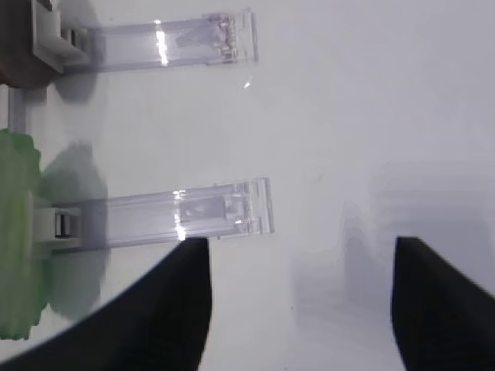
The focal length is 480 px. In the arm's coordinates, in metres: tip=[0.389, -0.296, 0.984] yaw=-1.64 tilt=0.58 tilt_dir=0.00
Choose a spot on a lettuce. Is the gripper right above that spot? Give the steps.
Lettuce: pixel (8, 234)
Where the gripper would land: (311, 265)
Offset right in the picture ~ -0.160 m
Offset up in the picture ~ 0.016 m
Picture right, in the arm's axes = (cos(yaw), sin(yaw)) = (cos(-1.64), sin(-1.64)) = (-0.069, -0.998)
Picture up, in the arm's axes = (-sin(yaw), cos(yaw)) = (0.998, -0.069)
Move = offset right * picture right + offset up * picture up = -0.160 * (-0.069, -0.998) + 0.016 * (0.998, -0.069) = (0.027, 0.159) m
New position = tip + move = (0.389, -0.296) + (0.027, 0.159) = (0.416, -0.137) m
Length of the move = sqrt(0.027**2 + 0.159**2) = 0.161 m
Lined up (within 0.02 m)? 0.161 >= 0.02, so no
